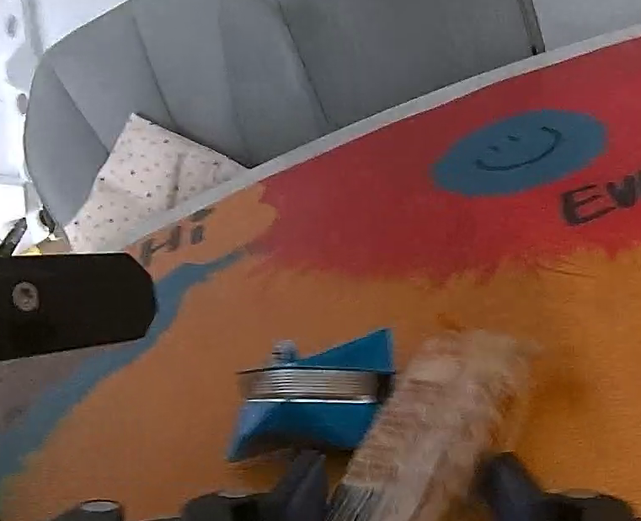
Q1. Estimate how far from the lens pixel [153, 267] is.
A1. Around 388 millimetres

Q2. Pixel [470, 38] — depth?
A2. Around 1828 millimetres

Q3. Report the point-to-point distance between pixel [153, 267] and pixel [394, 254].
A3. Around 173 millimetres

